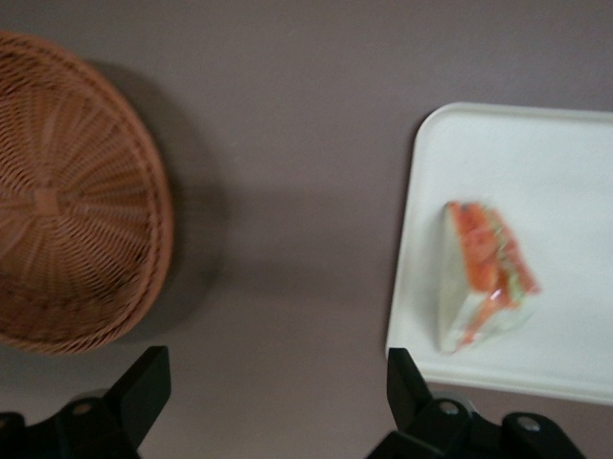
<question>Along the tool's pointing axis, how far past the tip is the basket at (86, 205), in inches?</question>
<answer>8.5 inches</answer>
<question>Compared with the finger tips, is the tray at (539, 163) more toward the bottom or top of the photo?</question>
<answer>Top</answer>
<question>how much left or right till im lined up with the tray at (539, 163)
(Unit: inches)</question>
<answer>Right 8.5 inches</answer>
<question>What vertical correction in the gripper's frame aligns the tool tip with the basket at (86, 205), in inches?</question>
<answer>Up 1.8 inches</answer>
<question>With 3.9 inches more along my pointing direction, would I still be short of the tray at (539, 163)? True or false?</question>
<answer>True</answer>
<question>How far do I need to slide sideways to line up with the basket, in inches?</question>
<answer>Left 8.2 inches</answer>
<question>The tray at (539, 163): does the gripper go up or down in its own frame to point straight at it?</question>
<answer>Up</answer>
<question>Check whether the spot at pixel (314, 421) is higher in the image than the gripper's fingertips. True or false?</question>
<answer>False</answer>
